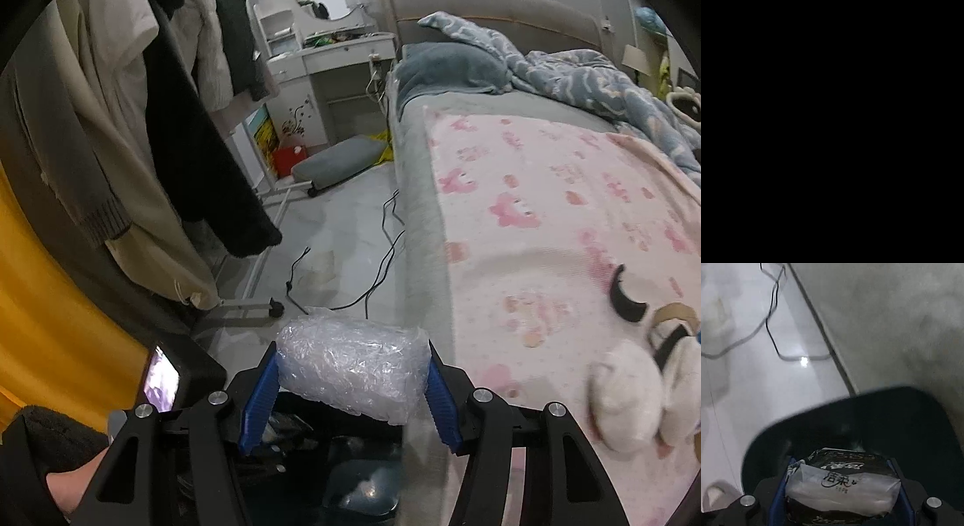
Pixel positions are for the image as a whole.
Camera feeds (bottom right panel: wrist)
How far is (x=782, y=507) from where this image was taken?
81mm

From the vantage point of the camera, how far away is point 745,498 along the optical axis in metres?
0.072

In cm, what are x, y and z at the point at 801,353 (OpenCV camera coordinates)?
(-8.3, -10.7, 52.8)

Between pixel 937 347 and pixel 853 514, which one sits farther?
pixel 937 347

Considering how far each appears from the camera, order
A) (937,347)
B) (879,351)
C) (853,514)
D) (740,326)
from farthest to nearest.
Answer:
(740,326), (879,351), (937,347), (853,514)

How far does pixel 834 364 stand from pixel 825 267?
0.252 meters

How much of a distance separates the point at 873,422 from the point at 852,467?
0.346 feet

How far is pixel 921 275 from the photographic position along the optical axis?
0.542 ft

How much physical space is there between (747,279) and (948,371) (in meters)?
0.741

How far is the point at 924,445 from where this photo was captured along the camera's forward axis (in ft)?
0.635

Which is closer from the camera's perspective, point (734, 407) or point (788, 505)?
point (788, 505)

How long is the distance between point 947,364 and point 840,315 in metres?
0.233

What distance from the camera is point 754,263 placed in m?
0.660

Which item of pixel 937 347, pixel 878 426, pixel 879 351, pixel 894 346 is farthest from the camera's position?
pixel 879 351

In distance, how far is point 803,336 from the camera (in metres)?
0.549

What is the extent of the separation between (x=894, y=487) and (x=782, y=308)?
61.0cm

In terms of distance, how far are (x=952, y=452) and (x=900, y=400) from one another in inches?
3.19

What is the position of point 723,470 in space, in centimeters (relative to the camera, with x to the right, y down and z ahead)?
(-25.4, 17.0, 40.2)

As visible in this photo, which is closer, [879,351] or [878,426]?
[878,426]

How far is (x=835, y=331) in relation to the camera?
0.393 meters

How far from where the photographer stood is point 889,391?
0.663ft

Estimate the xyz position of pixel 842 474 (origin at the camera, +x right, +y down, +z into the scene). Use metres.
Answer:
(0.005, 0.037, 0.088)

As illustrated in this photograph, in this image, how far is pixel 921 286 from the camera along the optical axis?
169 mm
